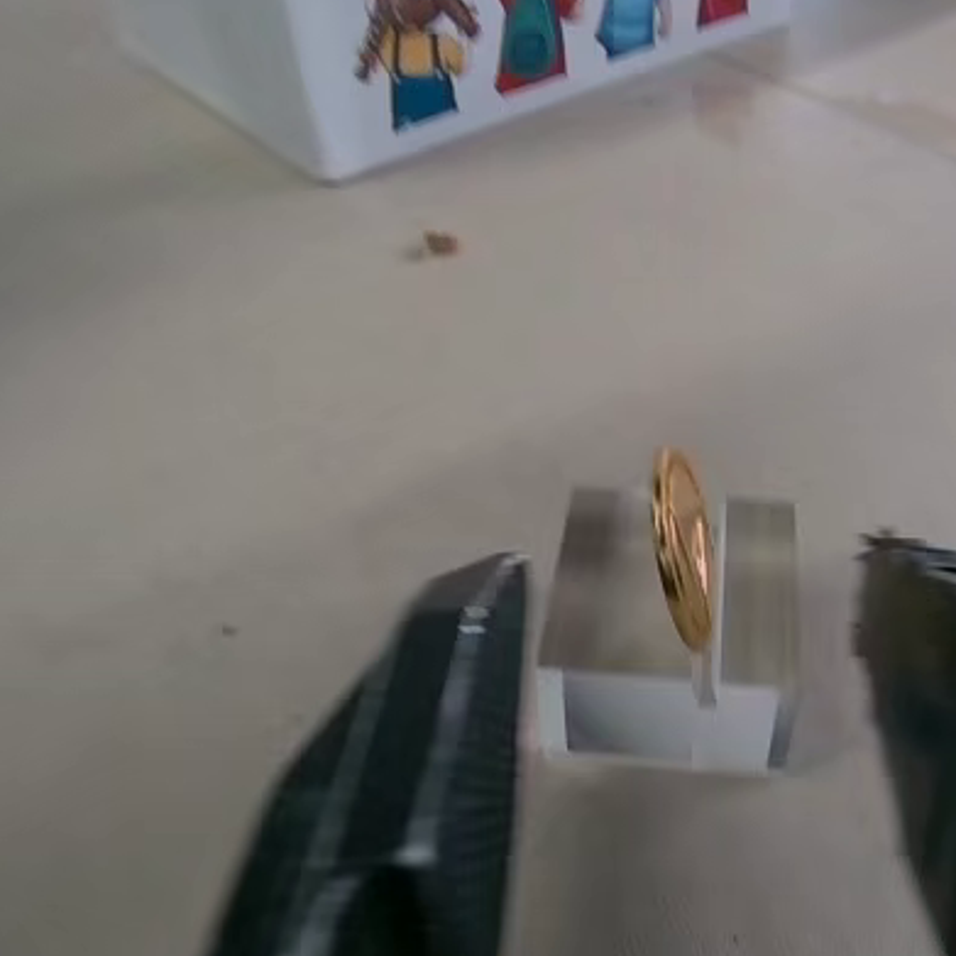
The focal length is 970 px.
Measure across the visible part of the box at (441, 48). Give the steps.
Physical span ≈ 15.4 cm
Edges: (128, 48), (707, 48)
Span in the image = 707 − 128 = 579 px
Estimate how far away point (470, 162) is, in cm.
22.4
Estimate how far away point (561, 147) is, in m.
0.23
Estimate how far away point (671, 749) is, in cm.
11.3
